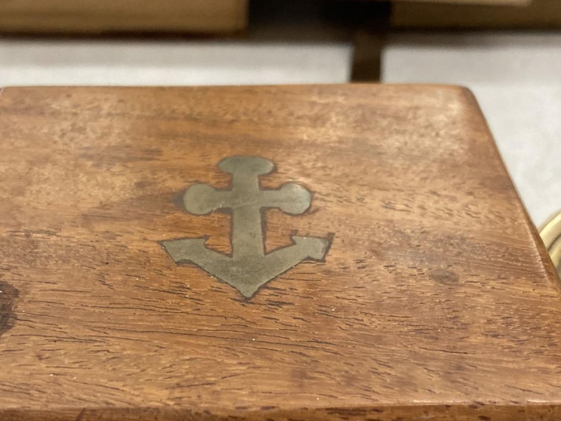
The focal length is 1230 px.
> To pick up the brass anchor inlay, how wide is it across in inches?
Roughly 1.1 inches.
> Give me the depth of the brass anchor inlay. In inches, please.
That's 8.2 inches.
